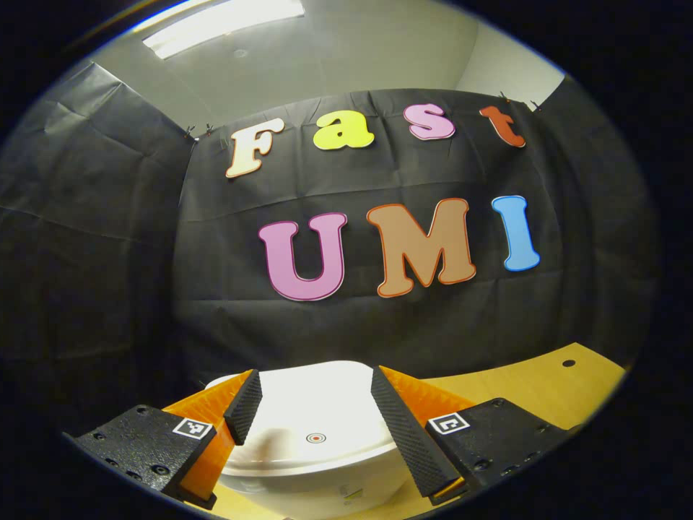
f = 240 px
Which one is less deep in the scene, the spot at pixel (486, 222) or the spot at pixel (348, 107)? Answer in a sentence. The spot at pixel (486, 222) is in front.
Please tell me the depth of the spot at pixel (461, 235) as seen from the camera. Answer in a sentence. It's 633 mm away.
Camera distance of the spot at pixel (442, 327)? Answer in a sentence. The spot at pixel (442, 327) sits about 626 mm away.
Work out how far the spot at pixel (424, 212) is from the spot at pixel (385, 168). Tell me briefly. Looks like 206 mm.
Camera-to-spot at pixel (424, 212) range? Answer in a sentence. That's 654 mm.
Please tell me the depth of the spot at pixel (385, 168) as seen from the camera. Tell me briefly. About 688 mm.
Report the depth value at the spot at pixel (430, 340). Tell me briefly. 627 mm.
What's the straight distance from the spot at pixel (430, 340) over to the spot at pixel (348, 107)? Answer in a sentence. It's about 1010 mm.
